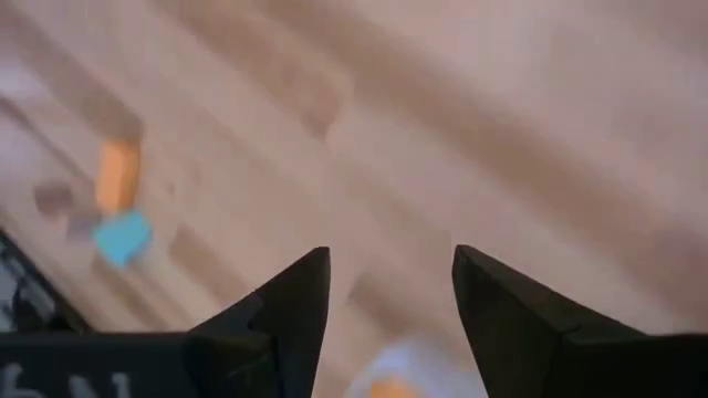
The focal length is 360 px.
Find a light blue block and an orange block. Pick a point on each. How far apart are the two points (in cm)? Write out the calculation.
Light blue block: pixel (124, 233), depth ≈ 32.3 cm
Orange block: pixel (116, 184), depth ≈ 31.9 cm
Gap across the image ≈ 4.5 cm
Depth gap = 32.3 - 31.9 = 0.4 cm
Straight-line distance = √(gap across the image² + depth gap²) = √(4.5² + 0.4²) = 4.5 cm
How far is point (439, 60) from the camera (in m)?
0.221
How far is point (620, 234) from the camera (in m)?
0.199
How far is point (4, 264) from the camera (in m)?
0.407
